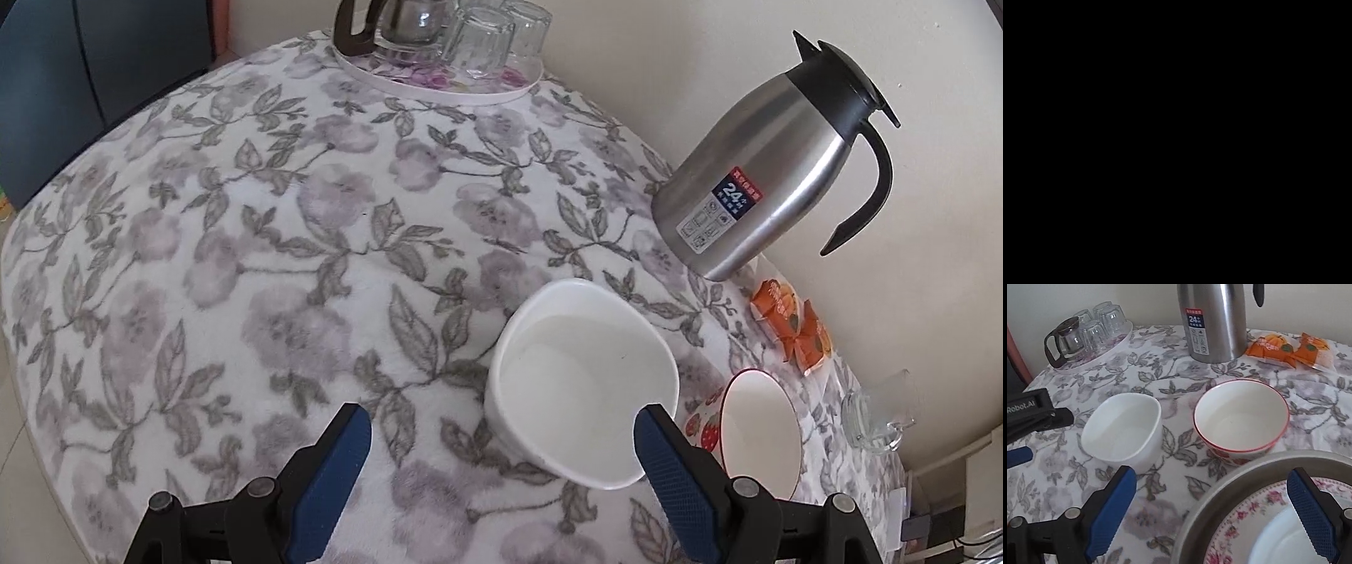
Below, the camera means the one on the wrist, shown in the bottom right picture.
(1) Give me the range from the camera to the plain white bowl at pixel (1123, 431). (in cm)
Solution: 35.0cm
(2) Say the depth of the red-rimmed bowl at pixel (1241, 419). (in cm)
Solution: 30.8cm
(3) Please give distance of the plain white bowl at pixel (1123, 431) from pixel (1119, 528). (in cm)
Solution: 15.7cm
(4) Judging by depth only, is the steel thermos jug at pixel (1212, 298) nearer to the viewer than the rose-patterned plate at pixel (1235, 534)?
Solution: no
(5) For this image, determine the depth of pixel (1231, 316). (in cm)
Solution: 34.9cm
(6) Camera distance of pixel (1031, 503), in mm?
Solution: 298mm
